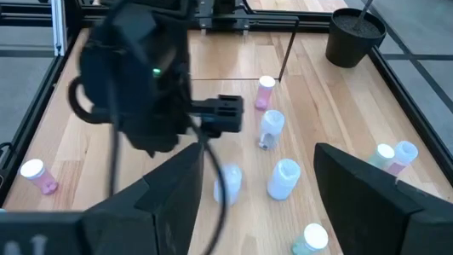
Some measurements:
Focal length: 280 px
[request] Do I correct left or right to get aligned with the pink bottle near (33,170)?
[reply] Left.
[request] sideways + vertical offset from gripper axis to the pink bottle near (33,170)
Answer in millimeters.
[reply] Left by 270 millimeters, then down by 148 millimeters.
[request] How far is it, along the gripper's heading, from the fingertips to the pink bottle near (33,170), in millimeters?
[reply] 214 millimeters.
